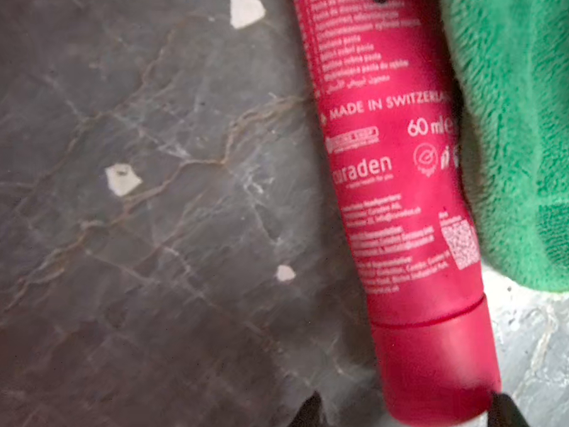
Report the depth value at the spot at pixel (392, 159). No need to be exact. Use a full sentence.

The spot at pixel (392, 159) lies at roughly 9 centimeters from the camera.

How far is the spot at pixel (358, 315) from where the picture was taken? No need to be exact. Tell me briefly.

The depth of the spot at pixel (358, 315) is 12 centimeters.

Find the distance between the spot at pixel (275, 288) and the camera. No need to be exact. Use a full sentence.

The picture puts the spot at pixel (275, 288) at a depth of 12 centimeters.

